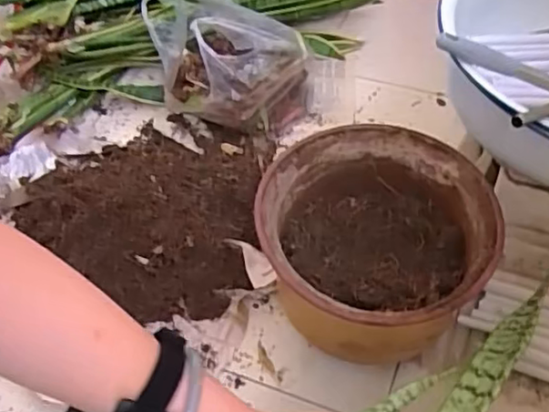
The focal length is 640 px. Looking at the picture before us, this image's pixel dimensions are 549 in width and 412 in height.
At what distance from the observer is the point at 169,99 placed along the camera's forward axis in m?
1.01

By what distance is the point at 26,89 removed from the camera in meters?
1.11

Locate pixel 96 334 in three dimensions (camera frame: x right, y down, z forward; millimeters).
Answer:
(-102, 73, 364)

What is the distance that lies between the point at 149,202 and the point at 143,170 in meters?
0.08

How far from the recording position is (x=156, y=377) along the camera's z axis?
1.262 ft

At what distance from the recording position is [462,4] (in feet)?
2.73

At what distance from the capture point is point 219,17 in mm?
997

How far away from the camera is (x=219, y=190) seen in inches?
36.50

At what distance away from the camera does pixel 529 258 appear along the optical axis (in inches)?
30.94

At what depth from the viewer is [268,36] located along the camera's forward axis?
968mm

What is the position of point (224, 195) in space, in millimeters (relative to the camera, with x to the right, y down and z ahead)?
(-72, -15, 921)

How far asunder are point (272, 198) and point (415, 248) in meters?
0.17

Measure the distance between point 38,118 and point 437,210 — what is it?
2.164 feet

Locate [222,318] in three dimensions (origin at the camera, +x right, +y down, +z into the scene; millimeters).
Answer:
(-67, 145, 818)

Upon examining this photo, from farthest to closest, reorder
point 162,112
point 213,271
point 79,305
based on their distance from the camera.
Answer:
point 162,112 → point 213,271 → point 79,305

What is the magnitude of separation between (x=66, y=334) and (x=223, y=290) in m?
0.48

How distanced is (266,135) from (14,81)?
45.8 cm

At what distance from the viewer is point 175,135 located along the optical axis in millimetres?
1038

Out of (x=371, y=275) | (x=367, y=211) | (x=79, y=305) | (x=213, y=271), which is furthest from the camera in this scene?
(x=213, y=271)

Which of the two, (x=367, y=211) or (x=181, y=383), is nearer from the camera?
(x=181, y=383)

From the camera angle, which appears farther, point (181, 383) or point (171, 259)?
point (171, 259)

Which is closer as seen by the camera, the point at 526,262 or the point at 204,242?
the point at 526,262

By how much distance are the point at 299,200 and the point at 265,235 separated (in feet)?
0.39
